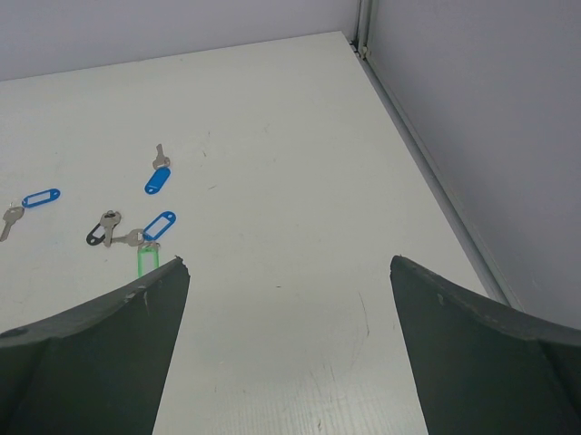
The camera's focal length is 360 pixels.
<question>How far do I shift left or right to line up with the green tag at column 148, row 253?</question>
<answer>That's 17.2 centimeters left.</answer>
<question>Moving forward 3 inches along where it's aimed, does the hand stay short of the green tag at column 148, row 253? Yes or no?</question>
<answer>yes</answer>
